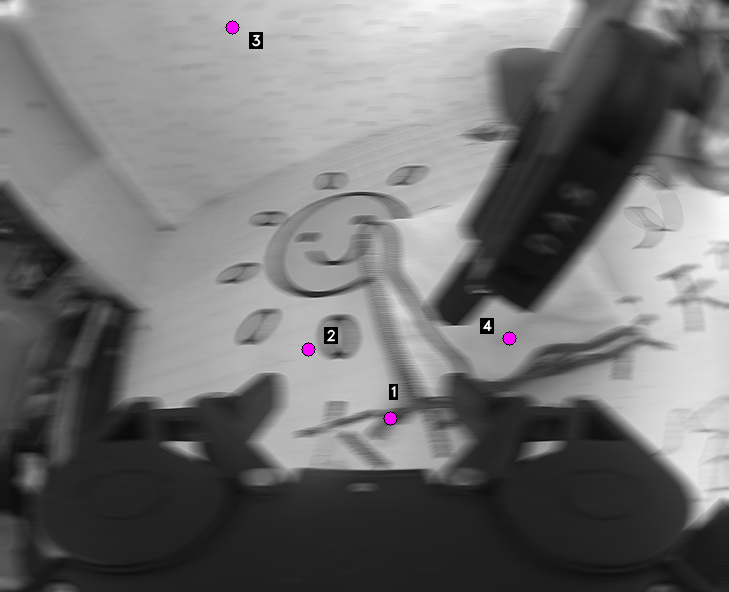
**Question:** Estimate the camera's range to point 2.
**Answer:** 22 cm.

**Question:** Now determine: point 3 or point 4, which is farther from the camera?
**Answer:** Point 3.

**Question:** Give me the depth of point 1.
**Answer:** 17 cm.

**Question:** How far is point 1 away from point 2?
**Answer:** 8 cm.

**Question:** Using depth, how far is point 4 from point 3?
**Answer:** 35 cm.

